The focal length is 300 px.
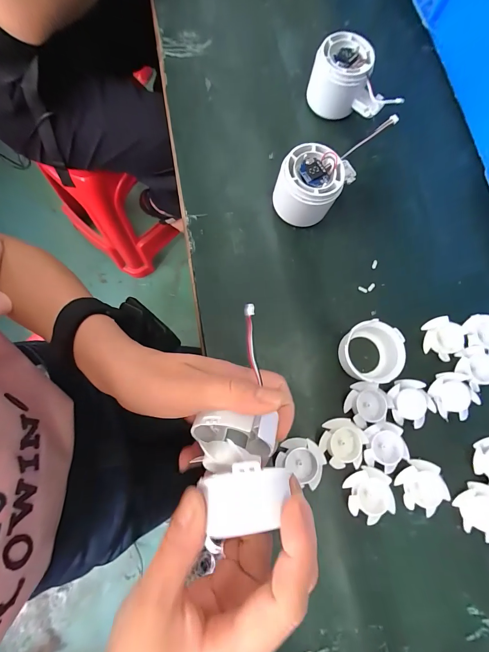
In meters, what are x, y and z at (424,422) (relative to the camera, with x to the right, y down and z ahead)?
(0.160, 0.086, 0.263)

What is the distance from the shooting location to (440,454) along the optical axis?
0.272 m

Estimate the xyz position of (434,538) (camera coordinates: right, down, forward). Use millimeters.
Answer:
(162, 182, 254)

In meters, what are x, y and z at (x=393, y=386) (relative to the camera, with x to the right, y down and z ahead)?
(0.137, 0.055, 0.273)

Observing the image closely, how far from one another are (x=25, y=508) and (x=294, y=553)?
0.224 meters

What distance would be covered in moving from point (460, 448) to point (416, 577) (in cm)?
11.4

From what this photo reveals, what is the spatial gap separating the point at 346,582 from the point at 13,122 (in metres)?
0.763

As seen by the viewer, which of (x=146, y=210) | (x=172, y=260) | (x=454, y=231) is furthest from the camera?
(x=172, y=260)

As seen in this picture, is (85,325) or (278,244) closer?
(85,325)

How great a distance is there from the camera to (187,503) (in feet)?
0.511

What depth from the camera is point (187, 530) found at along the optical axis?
0.149 metres

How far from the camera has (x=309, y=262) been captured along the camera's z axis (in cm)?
30.5

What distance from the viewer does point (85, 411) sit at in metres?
0.392

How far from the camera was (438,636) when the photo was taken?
238 mm

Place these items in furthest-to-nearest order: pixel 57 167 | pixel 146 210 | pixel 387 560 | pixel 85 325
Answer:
pixel 146 210 → pixel 57 167 → pixel 387 560 → pixel 85 325

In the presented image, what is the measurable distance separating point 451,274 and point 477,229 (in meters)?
0.065

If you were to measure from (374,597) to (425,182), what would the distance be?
0.394 m

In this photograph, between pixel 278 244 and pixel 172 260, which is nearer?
pixel 278 244

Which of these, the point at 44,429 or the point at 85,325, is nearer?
the point at 85,325

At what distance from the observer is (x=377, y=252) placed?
307mm

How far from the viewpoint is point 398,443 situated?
26.1 cm

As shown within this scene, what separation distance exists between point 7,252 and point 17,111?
376 millimetres

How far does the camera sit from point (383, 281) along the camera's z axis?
30.5 cm
